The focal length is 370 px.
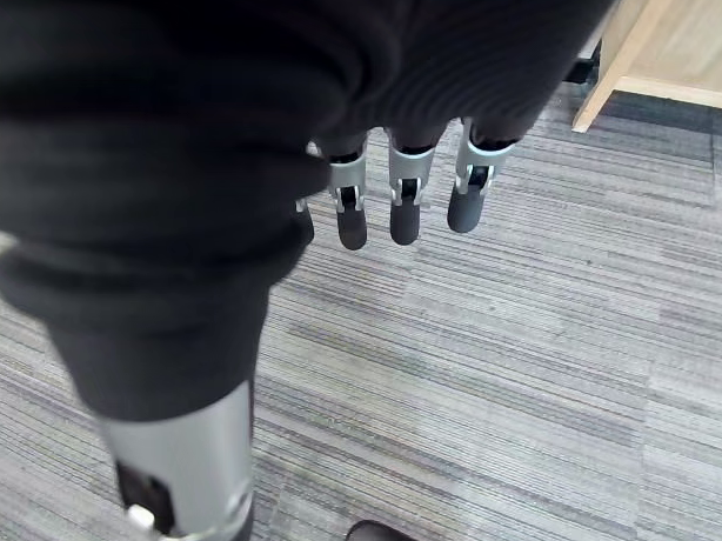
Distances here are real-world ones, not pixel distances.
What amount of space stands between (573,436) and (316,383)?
1.176 feet

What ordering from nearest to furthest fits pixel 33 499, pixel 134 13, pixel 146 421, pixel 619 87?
pixel 134 13 < pixel 146 421 < pixel 33 499 < pixel 619 87

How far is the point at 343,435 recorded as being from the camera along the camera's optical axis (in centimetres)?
51.9

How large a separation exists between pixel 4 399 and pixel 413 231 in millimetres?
710

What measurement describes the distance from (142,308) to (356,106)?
50mm

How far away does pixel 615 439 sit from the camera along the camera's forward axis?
51.4 centimetres

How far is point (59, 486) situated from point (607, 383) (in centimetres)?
79.1

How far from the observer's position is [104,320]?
0.169 feet

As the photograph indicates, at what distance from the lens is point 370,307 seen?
59.1cm

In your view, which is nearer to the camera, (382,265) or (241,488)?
(241,488)

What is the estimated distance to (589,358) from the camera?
55.3cm

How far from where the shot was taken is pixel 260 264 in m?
0.060

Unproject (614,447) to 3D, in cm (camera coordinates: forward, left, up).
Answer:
(51.0, -33.7, -23.7)

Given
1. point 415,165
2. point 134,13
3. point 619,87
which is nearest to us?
point 134,13

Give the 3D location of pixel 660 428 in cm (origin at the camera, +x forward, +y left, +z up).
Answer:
(51.8, -40.2, -21.4)

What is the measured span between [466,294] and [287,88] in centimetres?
57.3

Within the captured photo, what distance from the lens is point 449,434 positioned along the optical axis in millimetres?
519

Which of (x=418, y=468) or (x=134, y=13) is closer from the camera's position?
(x=134, y=13)

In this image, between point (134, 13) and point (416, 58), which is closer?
point (134, 13)

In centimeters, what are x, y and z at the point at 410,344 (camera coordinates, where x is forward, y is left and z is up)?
(56.7, -7.6, -11.2)

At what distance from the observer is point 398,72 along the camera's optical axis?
64mm

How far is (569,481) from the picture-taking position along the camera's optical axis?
49.5 cm

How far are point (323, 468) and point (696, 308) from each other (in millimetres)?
592
